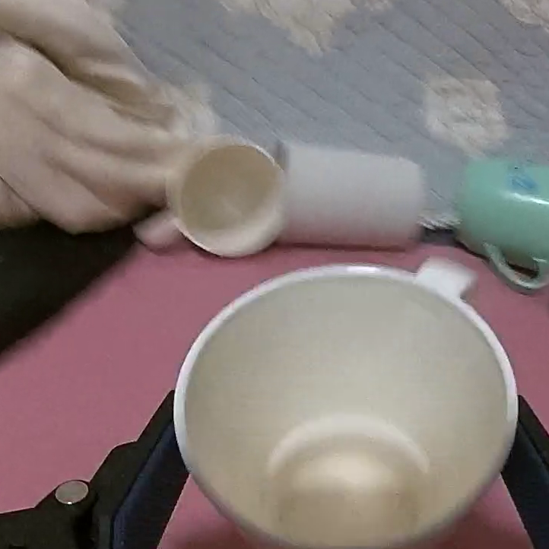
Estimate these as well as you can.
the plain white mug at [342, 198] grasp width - 71 mm
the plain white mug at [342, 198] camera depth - 335 mm
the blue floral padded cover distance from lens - 422 mm
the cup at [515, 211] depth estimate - 343 mm
